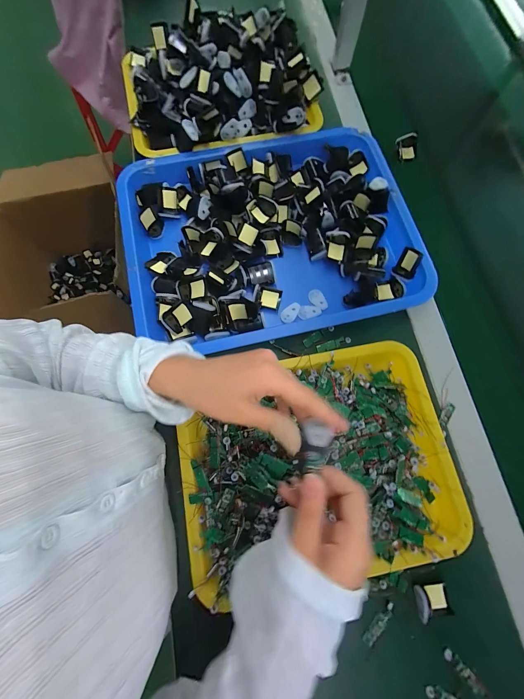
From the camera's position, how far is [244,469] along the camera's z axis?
0.313 metres

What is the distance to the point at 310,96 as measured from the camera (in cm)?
48.1

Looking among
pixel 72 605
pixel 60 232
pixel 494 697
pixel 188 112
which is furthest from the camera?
pixel 60 232

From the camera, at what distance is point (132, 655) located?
183mm

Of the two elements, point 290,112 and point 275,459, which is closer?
point 275,459

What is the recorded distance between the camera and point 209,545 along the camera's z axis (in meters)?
0.310

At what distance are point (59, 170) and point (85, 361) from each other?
1.058 meters

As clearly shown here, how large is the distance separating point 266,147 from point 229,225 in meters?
0.183

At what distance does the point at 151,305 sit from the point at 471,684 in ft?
1.988

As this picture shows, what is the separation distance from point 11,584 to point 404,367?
413mm

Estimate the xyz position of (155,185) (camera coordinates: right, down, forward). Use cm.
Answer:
(-17.7, -27.2, 44.6)

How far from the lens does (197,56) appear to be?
420mm

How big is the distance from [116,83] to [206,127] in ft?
2.386

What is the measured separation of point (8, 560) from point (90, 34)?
1.194 m

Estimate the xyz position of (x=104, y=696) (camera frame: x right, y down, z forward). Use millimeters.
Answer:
(-95, 210, 163)

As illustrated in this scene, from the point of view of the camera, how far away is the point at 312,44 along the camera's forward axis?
0.548 metres

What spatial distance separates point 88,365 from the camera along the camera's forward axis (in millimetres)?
264

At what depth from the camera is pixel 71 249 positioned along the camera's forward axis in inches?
42.08

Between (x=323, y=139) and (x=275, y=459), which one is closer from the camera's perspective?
(x=275, y=459)

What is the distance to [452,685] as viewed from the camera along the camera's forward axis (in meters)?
0.305

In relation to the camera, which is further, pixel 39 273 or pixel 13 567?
pixel 39 273

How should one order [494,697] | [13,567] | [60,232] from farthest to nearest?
1. [60,232]
2. [494,697]
3. [13,567]

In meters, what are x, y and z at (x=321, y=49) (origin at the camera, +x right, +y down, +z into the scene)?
(0.132, -0.667, 0.599)
